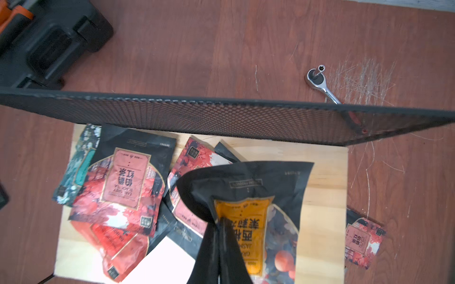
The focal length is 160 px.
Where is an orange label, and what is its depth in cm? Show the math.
Location: (122, 190)
Edge pixels: (108, 173), (143, 182)
Size in pixels = sqrt((143 - 108)**2 + (182 - 173)**2) = 36 px
Physical size ~ 3.5 cm
Distance = focal length * physical size / size in pixels = 160 * 3.5 / 36 = 15.6 cm
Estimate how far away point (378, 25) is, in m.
0.327
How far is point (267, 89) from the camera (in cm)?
33.7
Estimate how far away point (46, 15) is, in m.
0.311
